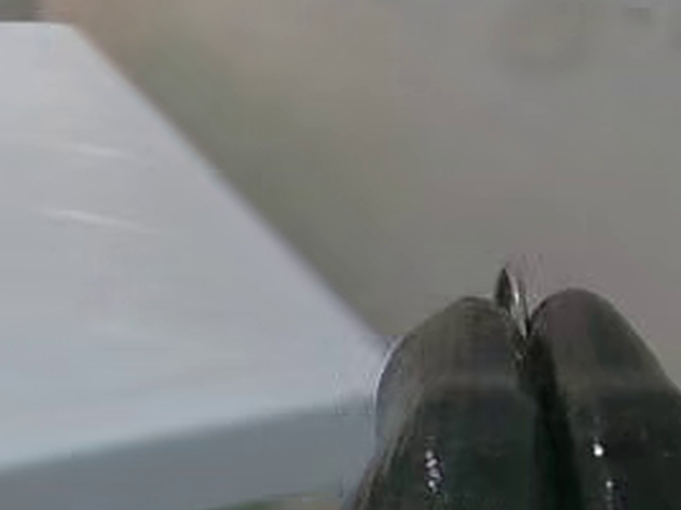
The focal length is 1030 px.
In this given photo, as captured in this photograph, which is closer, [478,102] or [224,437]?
[224,437]

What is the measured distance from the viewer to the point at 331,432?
37.3 cm

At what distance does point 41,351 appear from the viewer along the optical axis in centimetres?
40.8

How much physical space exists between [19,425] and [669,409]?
320 millimetres

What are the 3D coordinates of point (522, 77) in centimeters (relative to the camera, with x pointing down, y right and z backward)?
(-8.1, 8.4, -47.1)

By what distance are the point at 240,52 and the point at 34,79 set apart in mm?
165

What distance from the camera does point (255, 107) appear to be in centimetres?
85.8

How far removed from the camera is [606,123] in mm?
414

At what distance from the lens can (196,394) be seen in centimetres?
38.3

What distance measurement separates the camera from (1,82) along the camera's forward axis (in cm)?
83.9

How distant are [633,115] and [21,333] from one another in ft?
0.846

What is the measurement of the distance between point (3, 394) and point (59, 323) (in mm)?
58

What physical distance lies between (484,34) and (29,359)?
25.7cm

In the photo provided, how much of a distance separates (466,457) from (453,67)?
47.9 centimetres

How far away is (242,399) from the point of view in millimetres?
380

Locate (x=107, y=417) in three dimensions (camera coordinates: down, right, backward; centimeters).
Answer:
(5.7, -8.0, -36.6)

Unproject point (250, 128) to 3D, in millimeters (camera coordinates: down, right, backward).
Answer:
(-105, -74, -871)

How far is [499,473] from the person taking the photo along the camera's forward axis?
0.066 metres

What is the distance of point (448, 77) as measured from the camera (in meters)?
0.539
